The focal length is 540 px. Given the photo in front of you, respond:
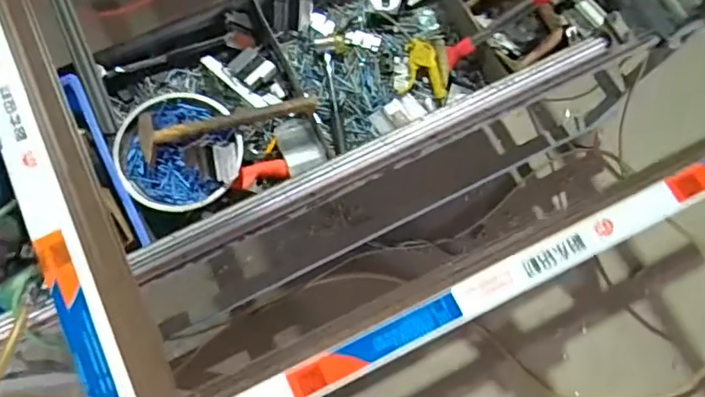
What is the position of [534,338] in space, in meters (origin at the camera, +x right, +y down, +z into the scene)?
(0.476, 0.366, 1.415)

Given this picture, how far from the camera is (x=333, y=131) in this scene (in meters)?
1.01

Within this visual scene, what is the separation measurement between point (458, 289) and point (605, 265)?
3.866 feet

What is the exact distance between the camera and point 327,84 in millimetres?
1032

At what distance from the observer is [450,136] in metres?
0.83

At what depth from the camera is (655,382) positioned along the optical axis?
141.7 cm

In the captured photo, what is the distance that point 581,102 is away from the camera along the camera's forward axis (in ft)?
4.88

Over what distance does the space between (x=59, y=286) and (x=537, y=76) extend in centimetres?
70.1

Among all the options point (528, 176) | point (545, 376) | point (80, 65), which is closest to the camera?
point (80, 65)

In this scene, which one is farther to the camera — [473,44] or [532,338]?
[532,338]

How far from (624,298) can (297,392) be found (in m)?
1.29

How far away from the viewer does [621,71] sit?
119.4 cm

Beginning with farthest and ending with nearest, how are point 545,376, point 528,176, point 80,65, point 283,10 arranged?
point 528,176
point 545,376
point 283,10
point 80,65

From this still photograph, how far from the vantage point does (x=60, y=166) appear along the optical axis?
53.5 cm

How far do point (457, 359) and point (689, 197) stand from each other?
38.52 inches

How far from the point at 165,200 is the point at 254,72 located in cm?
29.1

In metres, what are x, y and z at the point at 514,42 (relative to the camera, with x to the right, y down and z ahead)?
(0.312, -0.302, 1.043)

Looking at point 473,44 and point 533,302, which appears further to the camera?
point 533,302

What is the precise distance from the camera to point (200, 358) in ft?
4.46

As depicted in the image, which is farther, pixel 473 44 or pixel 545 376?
pixel 545 376

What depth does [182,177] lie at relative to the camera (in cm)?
90.6

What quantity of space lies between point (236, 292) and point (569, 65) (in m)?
1.00

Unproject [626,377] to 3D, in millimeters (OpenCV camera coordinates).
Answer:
(735, 482, 1453)
